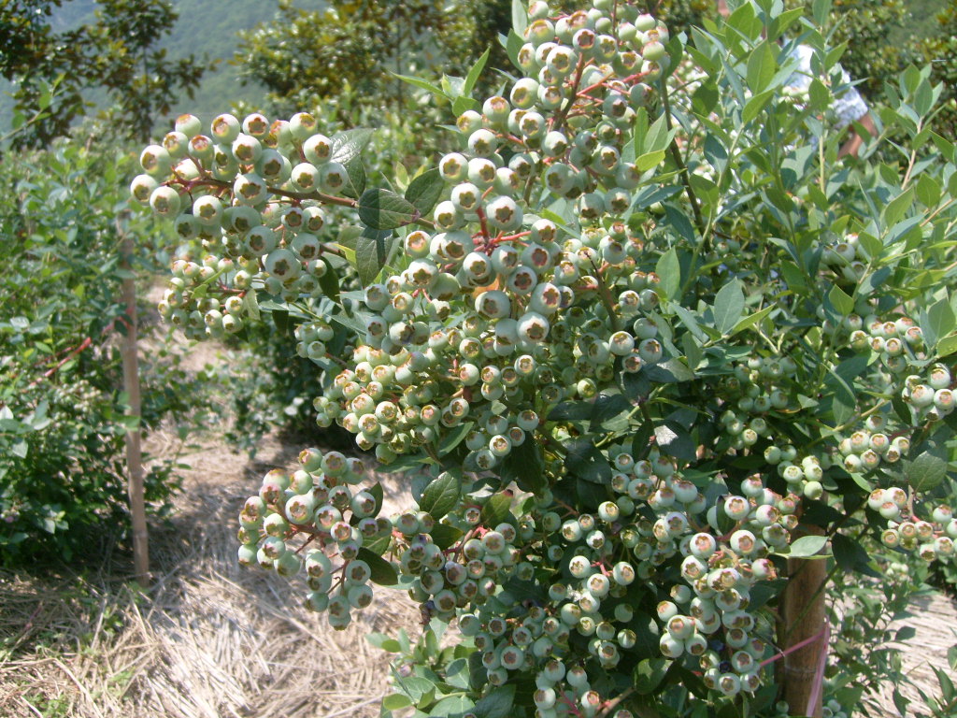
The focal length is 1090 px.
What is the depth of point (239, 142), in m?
1.122
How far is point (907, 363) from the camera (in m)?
1.296
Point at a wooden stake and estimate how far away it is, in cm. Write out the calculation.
Pixel: (135, 410)
Edges: (126, 238), (144, 586)
Size in pixels = √((144 - 126)² + (586 - 238)²) = 348 px
Real size ≈ 90.0 cm
Depth = focal length · real size / size in pixels = 1090 · 90.0 / 348 = 281.9 cm
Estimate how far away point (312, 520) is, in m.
1.189
